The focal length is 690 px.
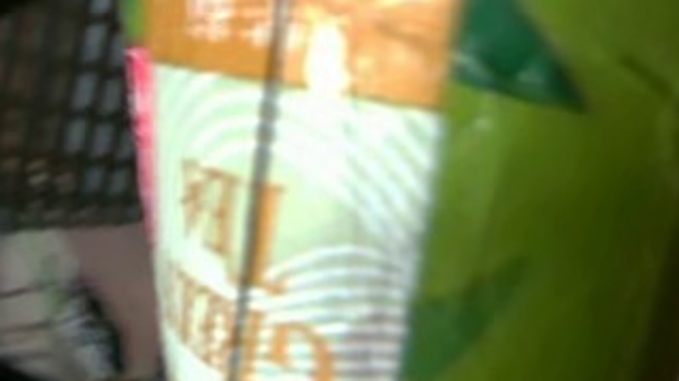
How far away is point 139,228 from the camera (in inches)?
28.35

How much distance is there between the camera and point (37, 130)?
52.8 centimetres

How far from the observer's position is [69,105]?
537 millimetres

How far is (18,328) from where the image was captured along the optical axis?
311.3cm

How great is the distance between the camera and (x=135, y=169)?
0.593 meters

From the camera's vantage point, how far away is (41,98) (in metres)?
0.522

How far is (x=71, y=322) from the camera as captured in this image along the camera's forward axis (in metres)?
2.893

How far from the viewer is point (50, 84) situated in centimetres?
52.1

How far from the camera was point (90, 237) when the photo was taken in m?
0.813
